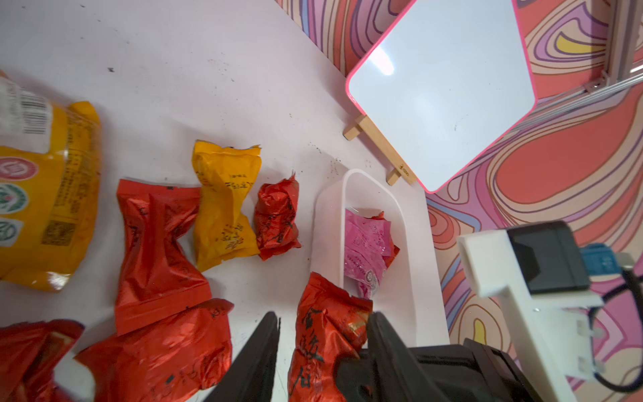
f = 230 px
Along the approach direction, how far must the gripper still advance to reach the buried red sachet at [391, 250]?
The buried red sachet at [391, 250] is 21.0 cm ahead.
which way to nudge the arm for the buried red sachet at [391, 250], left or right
From what I can see, right.
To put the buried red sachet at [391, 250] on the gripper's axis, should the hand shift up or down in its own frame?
In the tool frame, the vertical direction toward the buried red sachet at [391, 250] is down.
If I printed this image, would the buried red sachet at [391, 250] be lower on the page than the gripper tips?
No.
